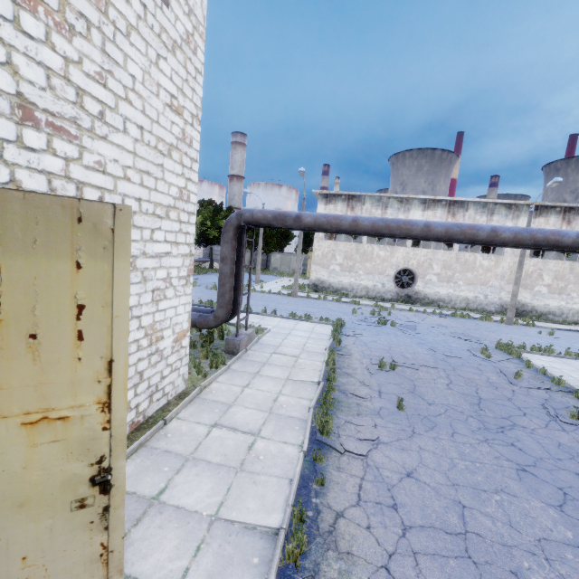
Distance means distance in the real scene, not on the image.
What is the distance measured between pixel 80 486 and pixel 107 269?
6.60 ft

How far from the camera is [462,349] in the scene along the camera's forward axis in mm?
14367

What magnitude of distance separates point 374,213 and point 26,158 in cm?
2714

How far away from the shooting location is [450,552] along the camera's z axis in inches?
162

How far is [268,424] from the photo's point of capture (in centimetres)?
670

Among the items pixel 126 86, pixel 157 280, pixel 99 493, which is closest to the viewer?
pixel 99 493

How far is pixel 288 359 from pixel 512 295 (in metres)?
20.4

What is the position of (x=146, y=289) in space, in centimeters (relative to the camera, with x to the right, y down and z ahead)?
(-295, 1, 595)

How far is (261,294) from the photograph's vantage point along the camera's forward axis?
25531mm

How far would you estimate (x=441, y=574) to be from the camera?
3818mm

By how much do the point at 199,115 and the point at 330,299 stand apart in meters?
20.1

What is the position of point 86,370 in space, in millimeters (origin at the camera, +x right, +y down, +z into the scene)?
(-1768, 705, 2520)

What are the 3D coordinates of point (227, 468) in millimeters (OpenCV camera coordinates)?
(-1131, 3260, 5281)

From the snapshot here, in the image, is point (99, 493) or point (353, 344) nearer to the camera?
point (99, 493)

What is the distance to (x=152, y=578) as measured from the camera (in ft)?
11.3

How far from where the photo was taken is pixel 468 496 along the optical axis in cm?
516

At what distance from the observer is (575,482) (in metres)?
5.77

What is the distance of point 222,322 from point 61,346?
858 cm

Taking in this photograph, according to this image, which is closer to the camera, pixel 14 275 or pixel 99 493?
pixel 14 275

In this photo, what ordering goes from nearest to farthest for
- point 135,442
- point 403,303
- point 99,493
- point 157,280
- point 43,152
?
point 99,493 < point 43,152 < point 135,442 < point 157,280 < point 403,303

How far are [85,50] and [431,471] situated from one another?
30.0ft

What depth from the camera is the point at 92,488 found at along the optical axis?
270 centimetres

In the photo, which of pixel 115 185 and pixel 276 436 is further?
pixel 276 436
